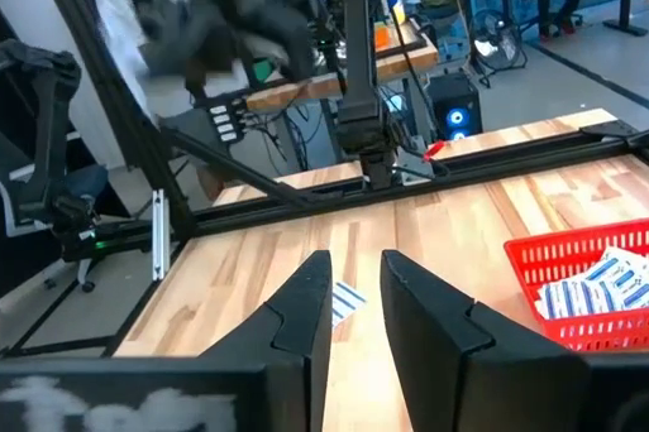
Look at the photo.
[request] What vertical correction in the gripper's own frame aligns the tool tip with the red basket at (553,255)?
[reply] down 14.2 centimetres
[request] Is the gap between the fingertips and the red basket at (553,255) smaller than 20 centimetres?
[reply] no
